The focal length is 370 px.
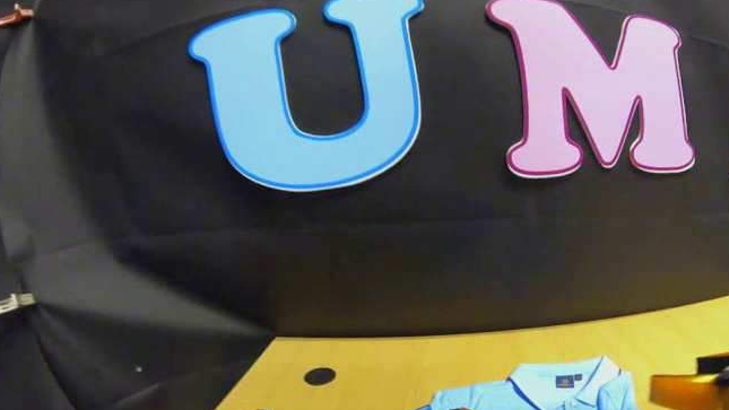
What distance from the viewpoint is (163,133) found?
501 millimetres

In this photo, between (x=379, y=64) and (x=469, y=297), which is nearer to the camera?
(x=379, y=64)

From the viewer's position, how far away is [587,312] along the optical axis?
547 millimetres

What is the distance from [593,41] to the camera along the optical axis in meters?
0.409

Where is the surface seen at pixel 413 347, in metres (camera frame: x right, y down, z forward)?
(0.087, 0.282, 0.586)

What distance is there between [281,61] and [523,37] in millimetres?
337

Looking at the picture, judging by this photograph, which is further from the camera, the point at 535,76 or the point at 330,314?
the point at 330,314

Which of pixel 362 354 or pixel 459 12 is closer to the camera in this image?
pixel 459 12

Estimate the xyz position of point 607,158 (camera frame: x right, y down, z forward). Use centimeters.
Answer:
(35.6, -9.0, 44.5)

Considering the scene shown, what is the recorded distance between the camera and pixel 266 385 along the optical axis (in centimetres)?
50.8

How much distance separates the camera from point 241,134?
1.608 ft

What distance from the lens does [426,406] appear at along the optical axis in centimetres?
41.5

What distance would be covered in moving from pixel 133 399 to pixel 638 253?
0.987m

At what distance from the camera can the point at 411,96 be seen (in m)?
0.461

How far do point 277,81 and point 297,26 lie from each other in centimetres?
9.9

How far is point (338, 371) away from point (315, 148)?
0.403 meters

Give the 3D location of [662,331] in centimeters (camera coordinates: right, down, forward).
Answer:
(54.9, 23.6, 45.3)

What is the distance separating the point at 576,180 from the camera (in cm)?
46.8

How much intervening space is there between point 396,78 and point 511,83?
0.157 m

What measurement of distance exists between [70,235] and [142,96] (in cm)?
31.2

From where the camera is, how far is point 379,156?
487mm
